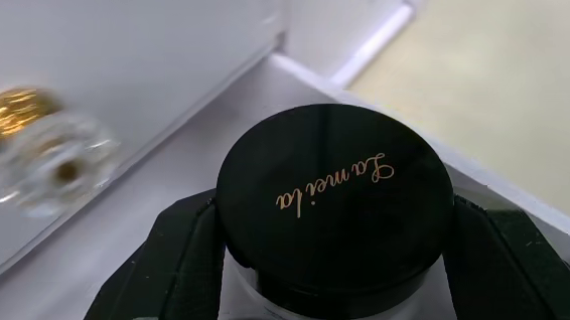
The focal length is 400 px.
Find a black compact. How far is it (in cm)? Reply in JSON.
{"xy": [334, 197], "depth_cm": 8.0}
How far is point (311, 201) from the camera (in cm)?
8.0
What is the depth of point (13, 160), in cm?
7.2
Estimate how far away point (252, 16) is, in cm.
11.0
